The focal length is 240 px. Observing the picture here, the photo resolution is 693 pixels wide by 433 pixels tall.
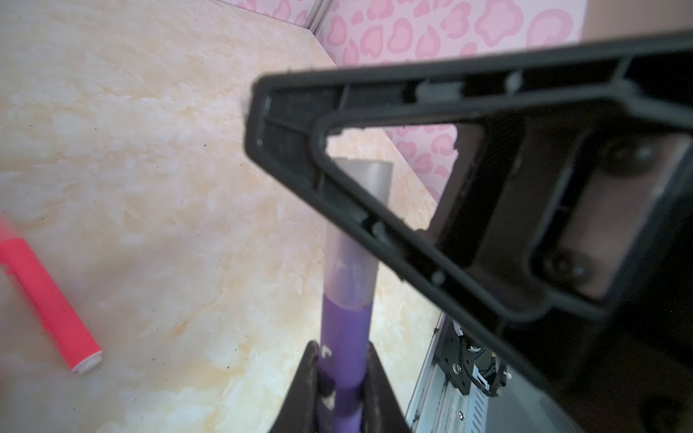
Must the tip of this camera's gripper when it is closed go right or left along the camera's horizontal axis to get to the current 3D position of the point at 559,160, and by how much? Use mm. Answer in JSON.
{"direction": "right", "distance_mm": 46}

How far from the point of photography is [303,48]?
2.003 ft

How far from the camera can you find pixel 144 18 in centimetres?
34.6

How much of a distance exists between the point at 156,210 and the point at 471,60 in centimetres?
28.1

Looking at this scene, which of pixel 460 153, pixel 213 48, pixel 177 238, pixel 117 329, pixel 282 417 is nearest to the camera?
pixel 282 417

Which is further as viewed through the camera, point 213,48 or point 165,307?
point 213,48

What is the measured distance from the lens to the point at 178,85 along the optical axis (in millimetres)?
326

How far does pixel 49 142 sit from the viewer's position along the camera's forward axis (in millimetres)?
213

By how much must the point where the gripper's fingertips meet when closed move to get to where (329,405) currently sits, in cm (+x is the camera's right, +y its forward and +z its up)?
(-0.1, -2.8, 0.3)

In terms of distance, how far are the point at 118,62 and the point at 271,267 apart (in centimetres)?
29.3

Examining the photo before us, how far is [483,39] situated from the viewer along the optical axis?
21.16 inches

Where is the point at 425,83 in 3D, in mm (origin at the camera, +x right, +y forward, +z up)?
(17, 46, 24)

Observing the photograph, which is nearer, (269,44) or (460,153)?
(460,153)

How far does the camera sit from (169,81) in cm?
31.9

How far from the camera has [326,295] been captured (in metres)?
0.071

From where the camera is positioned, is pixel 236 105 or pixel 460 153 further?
pixel 236 105

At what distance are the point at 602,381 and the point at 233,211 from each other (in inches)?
11.72

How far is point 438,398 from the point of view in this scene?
336mm

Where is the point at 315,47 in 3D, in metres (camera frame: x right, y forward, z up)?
(-0.059, 0.661, 0.431)

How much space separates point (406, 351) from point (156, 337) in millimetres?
299

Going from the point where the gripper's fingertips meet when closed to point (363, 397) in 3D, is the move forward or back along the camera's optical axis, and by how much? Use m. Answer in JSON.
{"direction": "back", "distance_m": 0.026}

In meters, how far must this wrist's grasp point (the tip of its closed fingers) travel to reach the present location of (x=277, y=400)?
0.177

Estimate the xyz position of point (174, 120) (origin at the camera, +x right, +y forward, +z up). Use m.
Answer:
(-0.199, 0.297, 0.109)

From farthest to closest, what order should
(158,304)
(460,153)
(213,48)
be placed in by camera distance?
1. (213,48)
2. (158,304)
3. (460,153)

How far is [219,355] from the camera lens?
0.214 meters

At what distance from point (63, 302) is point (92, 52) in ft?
0.887

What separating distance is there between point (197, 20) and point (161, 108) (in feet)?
0.739
